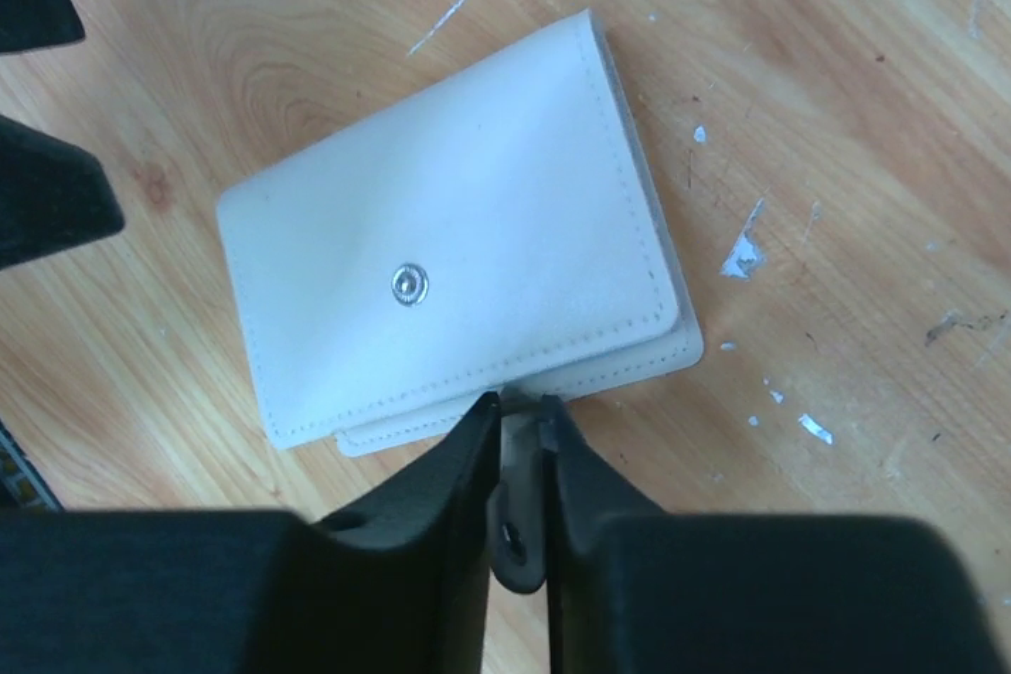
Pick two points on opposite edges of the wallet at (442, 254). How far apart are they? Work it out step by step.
Actual span ≈ 6.5 cm
Opposite edges: (394, 105), (486, 389)
Span in the image = sqrt((486 - 394)^2 + (389 - 105)^2) = 299 px
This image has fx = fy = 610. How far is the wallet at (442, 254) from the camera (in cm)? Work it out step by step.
Depth = focal length * actual span / span in the image = 610 * 6.5 / 299 = 13.3 cm
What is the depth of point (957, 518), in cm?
12.8
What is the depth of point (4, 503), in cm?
23.5
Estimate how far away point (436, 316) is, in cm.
12.9
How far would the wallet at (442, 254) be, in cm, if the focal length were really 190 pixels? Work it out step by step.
Depth = focal length * actual span / span in the image = 190 * 6.5 / 299 = 4.1 cm
